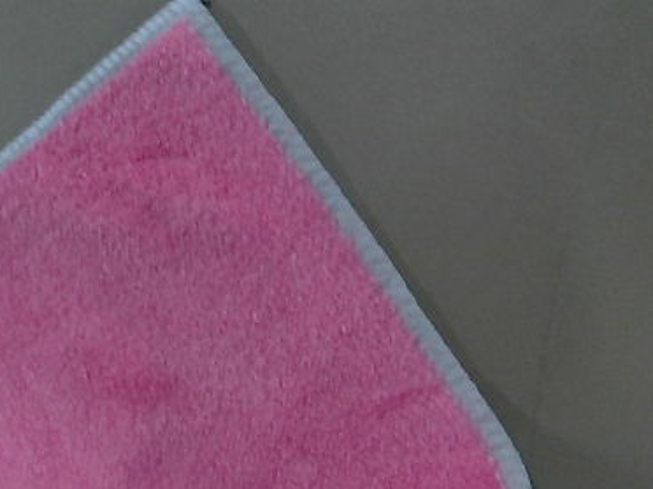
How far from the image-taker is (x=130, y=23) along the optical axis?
0.23 metres

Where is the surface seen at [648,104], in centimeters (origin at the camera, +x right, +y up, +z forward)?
(8.1, 3.5, 20.8)

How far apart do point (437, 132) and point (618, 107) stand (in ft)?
0.15

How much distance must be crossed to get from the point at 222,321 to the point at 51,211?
6.4cm

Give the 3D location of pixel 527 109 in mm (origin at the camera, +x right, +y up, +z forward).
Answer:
(52, 35, 214)

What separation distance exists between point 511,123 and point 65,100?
0.13 m

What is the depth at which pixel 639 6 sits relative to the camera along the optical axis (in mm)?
205

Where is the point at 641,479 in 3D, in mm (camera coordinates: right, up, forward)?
(82, -61, 222)

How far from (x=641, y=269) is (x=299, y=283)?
9.0 cm

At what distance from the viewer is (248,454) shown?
0.24 meters

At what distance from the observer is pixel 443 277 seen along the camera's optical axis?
0.23 meters

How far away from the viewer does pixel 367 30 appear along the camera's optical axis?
220mm

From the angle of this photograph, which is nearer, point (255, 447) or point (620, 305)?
point (620, 305)

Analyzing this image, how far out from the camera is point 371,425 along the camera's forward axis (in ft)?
0.77

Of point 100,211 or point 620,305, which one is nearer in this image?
point 620,305

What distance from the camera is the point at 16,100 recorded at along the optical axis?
0.809 ft

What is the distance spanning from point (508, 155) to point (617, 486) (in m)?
0.09

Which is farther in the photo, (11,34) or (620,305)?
(11,34)

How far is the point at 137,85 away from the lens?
232 mm

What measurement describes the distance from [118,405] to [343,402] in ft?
0.23

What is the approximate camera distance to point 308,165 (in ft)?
0.75
